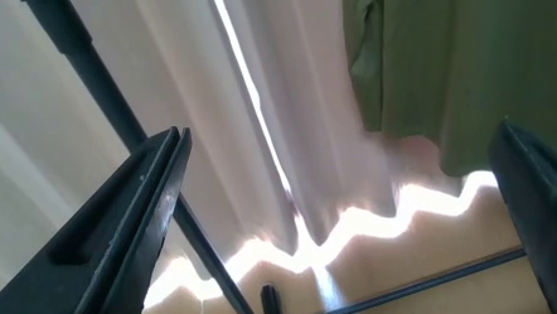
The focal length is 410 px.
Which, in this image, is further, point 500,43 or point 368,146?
point 368,146

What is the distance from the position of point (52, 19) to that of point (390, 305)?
30.59 inches

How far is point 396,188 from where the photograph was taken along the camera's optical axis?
0.829 meters

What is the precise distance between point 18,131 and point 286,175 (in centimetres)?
41.6

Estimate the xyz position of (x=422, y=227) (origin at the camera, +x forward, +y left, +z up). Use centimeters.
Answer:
(92.0, -33.0, -16.0)

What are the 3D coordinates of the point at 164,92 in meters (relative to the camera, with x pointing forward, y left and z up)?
(0.614, 0.167, 0.095)

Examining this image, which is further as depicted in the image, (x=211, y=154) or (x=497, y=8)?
(x=211, y=154)

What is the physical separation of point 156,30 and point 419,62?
38.3 cm

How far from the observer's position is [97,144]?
647 mm

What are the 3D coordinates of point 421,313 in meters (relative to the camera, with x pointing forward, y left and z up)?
(0.795, -0.284, -0.310)

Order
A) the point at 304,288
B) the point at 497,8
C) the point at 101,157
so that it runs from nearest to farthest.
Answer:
1. the point at 497,8
2. the point at 101,157
3. the point at 304,288

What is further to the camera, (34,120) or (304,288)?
(304,288)

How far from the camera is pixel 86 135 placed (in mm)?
635

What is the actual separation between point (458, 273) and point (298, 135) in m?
0.456

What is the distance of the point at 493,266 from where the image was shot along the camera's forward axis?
821 millimetres

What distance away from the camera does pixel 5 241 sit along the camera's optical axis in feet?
2.433

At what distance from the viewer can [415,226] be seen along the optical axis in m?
0.927

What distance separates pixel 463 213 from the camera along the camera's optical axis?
916 millimetres

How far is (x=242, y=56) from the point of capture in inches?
23.28

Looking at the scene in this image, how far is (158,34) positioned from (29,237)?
0.461 m

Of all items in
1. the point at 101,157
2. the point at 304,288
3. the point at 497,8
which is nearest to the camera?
the point at 497,8

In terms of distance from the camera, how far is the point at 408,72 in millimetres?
624

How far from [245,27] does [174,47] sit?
0.102m
